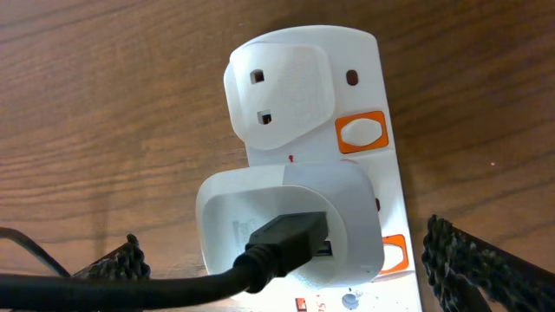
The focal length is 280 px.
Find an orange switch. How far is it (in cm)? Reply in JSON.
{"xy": [361, 130], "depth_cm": 11.8}
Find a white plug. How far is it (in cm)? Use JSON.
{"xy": [278, 82], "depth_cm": 12.2}
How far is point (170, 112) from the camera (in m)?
0.170
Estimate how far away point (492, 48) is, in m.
0.125
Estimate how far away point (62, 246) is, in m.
0.203
